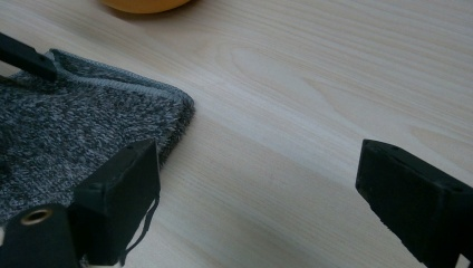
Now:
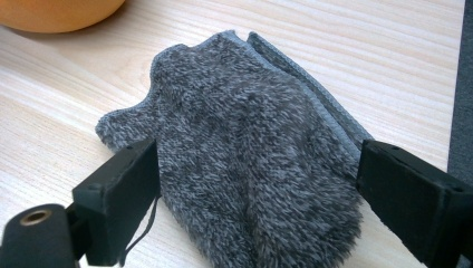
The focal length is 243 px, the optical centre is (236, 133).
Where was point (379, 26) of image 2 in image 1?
[435, 25]
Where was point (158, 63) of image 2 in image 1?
moved
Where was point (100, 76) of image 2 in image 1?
[181, 54]
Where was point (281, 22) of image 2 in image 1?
[341, 18]
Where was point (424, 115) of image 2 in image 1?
out of view
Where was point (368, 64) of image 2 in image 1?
[423, 58]
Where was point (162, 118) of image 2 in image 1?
moved
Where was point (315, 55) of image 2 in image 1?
[372, 48]
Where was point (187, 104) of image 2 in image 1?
moved
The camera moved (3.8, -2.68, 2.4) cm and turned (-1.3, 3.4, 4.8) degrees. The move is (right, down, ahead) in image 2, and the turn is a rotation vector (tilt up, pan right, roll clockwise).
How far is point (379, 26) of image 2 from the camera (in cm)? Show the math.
Same point in image 1: (435, 25)
Lens distortion: small
With the camera's turn undone = (435, 25) rotated by (1.3, -3.4, -4.8) degrees = (405, 8)
Disparity in x = 405 - 379 = 26 px
Pixels from centre = 405 - 236 = 169 px
Depth = (focal length * move right - pixels from centre * move ahead) / disparity = (243 * 3.8 - 169 * 2.4) / 26 = (923.4 - 405.6) / 26 = 517.8 / 26 = 19.9 cm
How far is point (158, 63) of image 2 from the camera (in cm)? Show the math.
Same point in image 1: it moved, so can't triangulate
Depth ~ 16.0 cm
